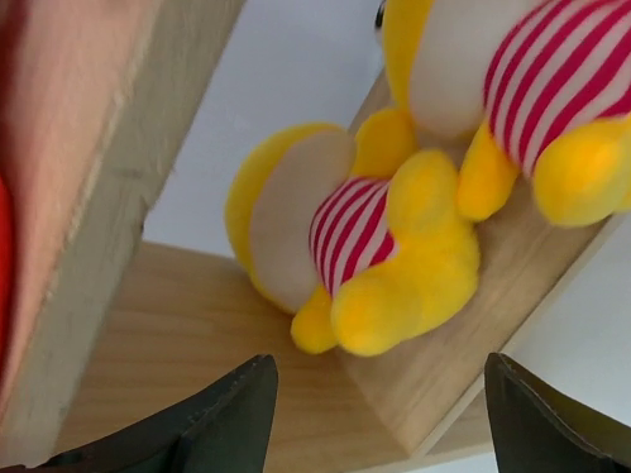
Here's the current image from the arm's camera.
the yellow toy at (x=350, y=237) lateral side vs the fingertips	left
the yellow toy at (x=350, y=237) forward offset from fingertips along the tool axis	10.4 centimetres
